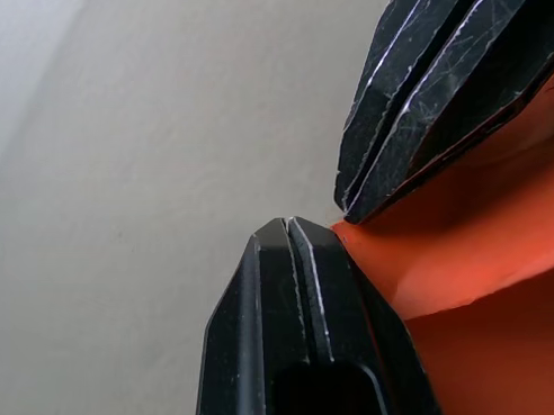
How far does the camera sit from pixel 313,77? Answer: 11.8 cm
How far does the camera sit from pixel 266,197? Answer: 10.4 cm
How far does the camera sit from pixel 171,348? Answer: 9.2 cm
